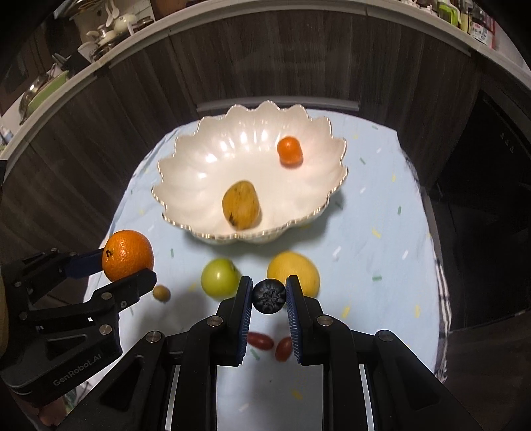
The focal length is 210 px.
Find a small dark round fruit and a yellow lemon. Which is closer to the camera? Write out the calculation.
Small dark round fruit: pixel (269, 292), depth ≈ 11.2 cm
Yellow lemon: pixel (286, 264), depth ≈ 20.2 cm
Comparison: 11.2 < 20.2
Answer: small dark round fruit
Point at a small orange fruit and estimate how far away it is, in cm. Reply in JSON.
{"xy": [128, 252], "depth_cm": 12.0}
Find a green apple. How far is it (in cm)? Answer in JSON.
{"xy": [220, 277], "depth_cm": 21.0}
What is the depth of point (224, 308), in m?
0.089
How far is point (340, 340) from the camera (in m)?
0.061
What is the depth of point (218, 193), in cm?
31.7
